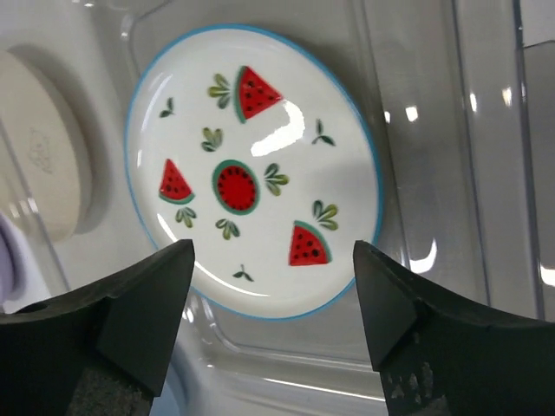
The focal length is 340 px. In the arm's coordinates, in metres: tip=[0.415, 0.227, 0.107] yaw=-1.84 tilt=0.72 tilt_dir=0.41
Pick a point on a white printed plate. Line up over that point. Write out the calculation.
White printed plate: at (251, 162)
Spot straight below the gripper: (337, 201)
Gap right in the image ≈ -0.062 m
Gap up in the image ≈ 0.018 m
Image right, in the arm's axes = (cos(yaw), sin(yaw)) = (cos(-1.84), sin(-1.84)) = (-0.266, -0.964)
Image up, in the arm's axes = (-sin(yaw), cos(yaw)) = (0.964, -0.266)
Move = gap right · image right + gap up · image up = -0.062 · (-0.266, -0.964) + 0.018 · (0.964, -0.266) = (0.034, 0.055) m
Target = tip + move = (0.415, 0.227) + (0.034, 0.055) = (0.449, 0.282) m
Length of the move = √(0.034² + 0.055²) = 0.065 m
Lined up to begin with (within 0.02 m)? 0.065 ≥ 0.02, so no
